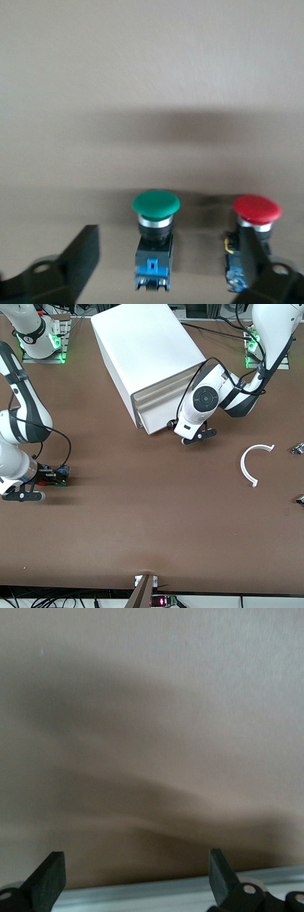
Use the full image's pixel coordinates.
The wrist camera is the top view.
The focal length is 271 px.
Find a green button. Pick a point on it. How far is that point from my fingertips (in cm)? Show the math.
Where the fingertips would meet: pixel (172, 235), depth ≈ 16.4 cm
Green button: pixel (155, 238), depth ≈ 22.1 cm
Forward = object depth − fingertip depth = 22.1 − 16.4 = 5.7 cm
Right of the fingertips ≈ -1.7 cm
Down from the fingertips ≈ 2.3 cm
Total distance = √(forward² + right² + down²) = √(5.7² + (-1.7)² + 2.3²) = 6.4 cm
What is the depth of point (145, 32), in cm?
22.7
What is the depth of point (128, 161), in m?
0.245
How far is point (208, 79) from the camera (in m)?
0.230
